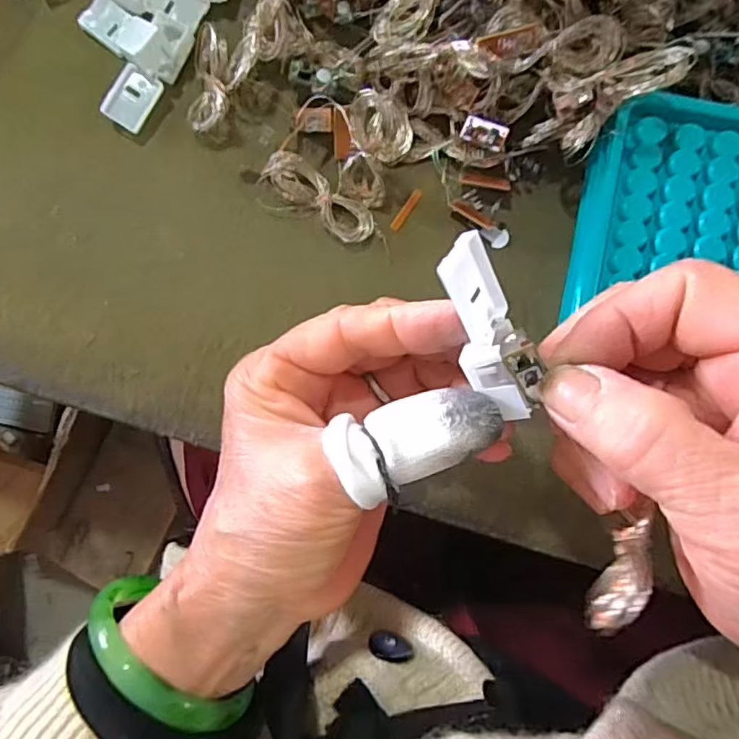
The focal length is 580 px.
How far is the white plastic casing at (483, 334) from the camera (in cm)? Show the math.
Endpoints: (461, 233), (508, 421)
Real span ≈ 5.5 cm
Apparent span = √((508 − 461)² + (421 − 233)²) = 194 px
Distance from the camera = focal length × real span ÷ apparent span = 580 × 5.5 ÷ 194 = 16.4 cm
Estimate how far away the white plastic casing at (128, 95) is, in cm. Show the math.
Endpoints: (145, 74), (115, 124)
Real span ≈ 2.8 cm
Apparent span = √((145 − 115)² + (124 − 74)²) = 58 px
Distance from the camera = focal length × real span ÷ apparent span = 580 × 2.8 ÷ 58 = 28.0 cm
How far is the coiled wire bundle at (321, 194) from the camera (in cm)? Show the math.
Endpoints: (268, 158), (371, 238)
Real span ≈ 6.0 cm
Apparent span = √((371 − 268)² + (238 − 158)²) = 130 px
Distance from the camera = focal length × real span ÷ apparent span = 580 × 6.0 ÷ 130 = 26.8 cm
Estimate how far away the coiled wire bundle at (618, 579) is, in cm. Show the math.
Endpoints: (650, 518), (603, 635)
Real span ≈ 3.5 cm
Apparent span = √((650 − 603)² + (635 − 518)²) = 126 px
Distance from the camera = focal length × real span ÷ apparent span = 580 × 3.5 ÷ 126 = 16.1 cm
